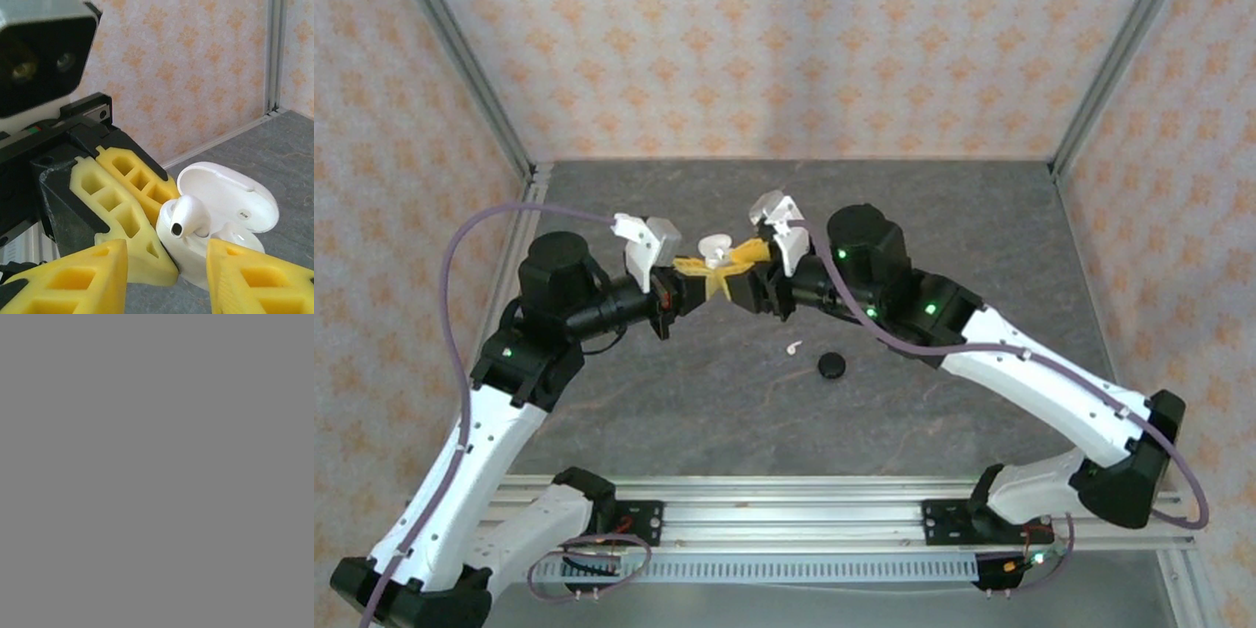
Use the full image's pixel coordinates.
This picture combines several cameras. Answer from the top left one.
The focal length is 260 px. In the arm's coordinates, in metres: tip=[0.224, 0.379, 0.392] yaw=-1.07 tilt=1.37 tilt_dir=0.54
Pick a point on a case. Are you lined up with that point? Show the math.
Case: pixel (184, 255)
Where the gripper would land if lowered straight down: (174, 269)
Error right in the picture ~ 0.005 m
Error up in the picture ~ 0.003 m
Picture right, in the arm's axes = (cos(yaw), sin(yaw)) = (cos(-1.07), sin(-1.07)) = (0.480, -0.877)
Picture up, in the arm's axes = (-sin(yaw), cos(yaw)) = (0.877, 0.480)
Move = error right * picture right + error up * picture up = 0.005 * (0.480, -0.877) + 0.003 * (0.877, 0.480) = (0.005, -0.003) m
New position = tip + move = (0.224, 0.379) + (0.005, -0.003) = (0.229, 0.376) m
Distance to move = sqrt(0.005**2 + (-0.003)**2) = 0.006 m
Lined up (within 0.02 m)? 0.006 < 0.02, so yes
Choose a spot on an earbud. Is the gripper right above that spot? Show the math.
Earbud: pixel (189, 214)
Where the gripper would land if lowered straight down: (174, 269)
Error right in the picture ~ 0.010 m
Error up in the picture ~ 0.008 m
Picture right, in the arm's axes = (cos(yaw), sin(yaw)) = (cos(-1.07), sin(-1.07)) = (0.480, -0.877)
Picture up, in the arm's axes = (-sin(yaw), cos(yaw)) = (0.877, 0.480)
Move = error right * picture right + error up * picture up = 0.010 * (0.480, -0.877) + 0.008 * (0.877, 0.480) = (0.012, -0.005) m
New position = tip + move = (0.224, 0.379) + (0.012, -0.005) = (0.236, 0.374) m
Distance to move = sqrt(0.012**2 + (-0.005)**2) = 0.013 m
Lined up (within 0.02 m)? 0.013 < 0.02, so yes
